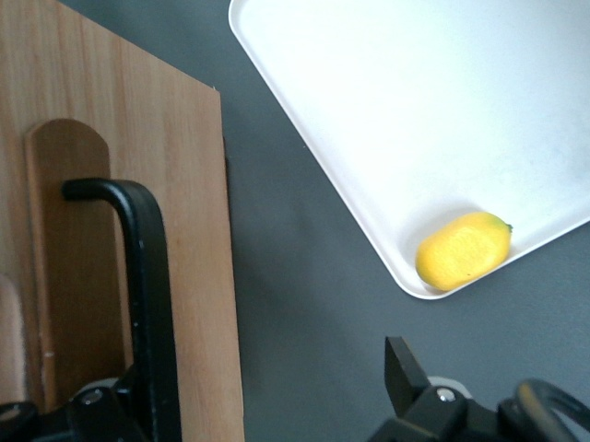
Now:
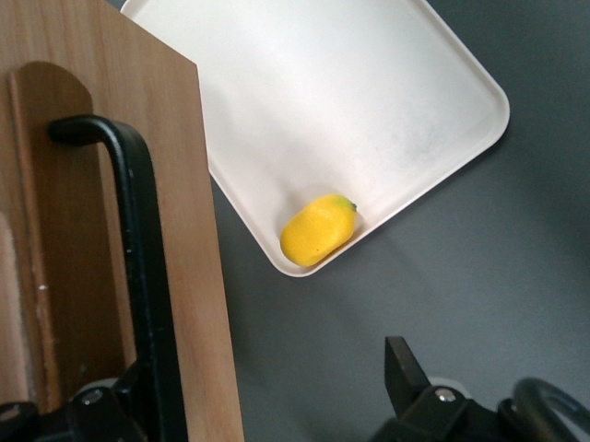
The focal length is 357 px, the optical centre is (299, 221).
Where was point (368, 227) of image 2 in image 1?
[517, 251]
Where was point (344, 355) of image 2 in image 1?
[472, 388]
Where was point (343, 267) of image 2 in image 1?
[479, 291]
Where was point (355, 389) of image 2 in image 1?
hidden
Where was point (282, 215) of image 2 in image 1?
[410, 230]
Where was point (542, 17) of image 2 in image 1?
out of view
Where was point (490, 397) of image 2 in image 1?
out of view
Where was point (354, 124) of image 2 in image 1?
[506, 134]
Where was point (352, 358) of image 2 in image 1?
[483, 392]
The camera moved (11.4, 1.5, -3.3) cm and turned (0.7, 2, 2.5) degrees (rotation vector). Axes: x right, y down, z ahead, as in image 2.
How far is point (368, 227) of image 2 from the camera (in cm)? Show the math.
In image 1: (517, 251)
Lens distortion: small
With the camera's turn undone = (517, 251) rotated by (-0.7, -2, -2.5) degrees = (502, 246)
Shift in x = 502 - 368 = 134 px
Pixels from centre = 502 - 299 = 203 px
Depth = (focal length · move right - pixels from centre · move ahead) / shift = (357 · 11.4 - 203 · (-3.3)) / 134 = (4069.8 - (-669.9)) / 134 = 4739.7 / 134 = 35.4 cm
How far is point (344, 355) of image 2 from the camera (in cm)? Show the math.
In image 1: (472, 388)
Lens distortion: small
With the camera's turn undone = (472, 388) rotated by (-0.7, -2, -2.5) degrees = (465, 383)
Shift in x = 465 - 344 = 121 px
Pixels from centre = 465 - 299 = 166 px
Depth = (focal length · move right - pixels from centre · move ahead) / shift = (357 · 11.4 - 166 · (-3.3)) / 121 = (4069.8 - (-547.8)) / 121 = 4617.6 / 121 = 38.2 cm
